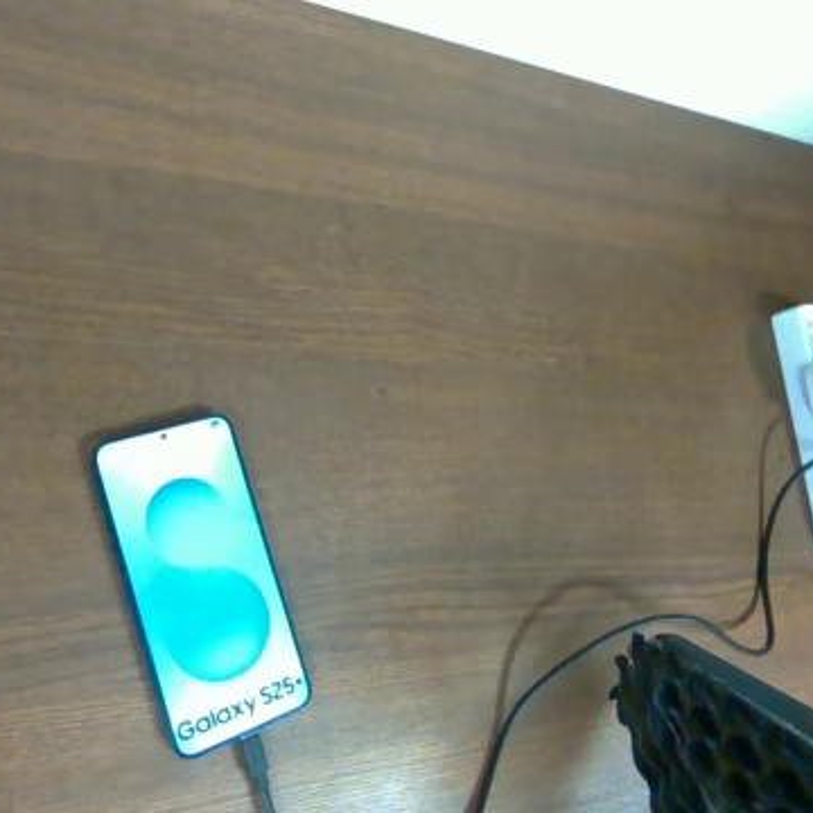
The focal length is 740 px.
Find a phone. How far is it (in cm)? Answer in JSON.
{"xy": [224, 658], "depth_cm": 36.4}
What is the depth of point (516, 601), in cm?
45.5
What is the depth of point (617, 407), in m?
0.532
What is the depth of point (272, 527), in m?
0.399
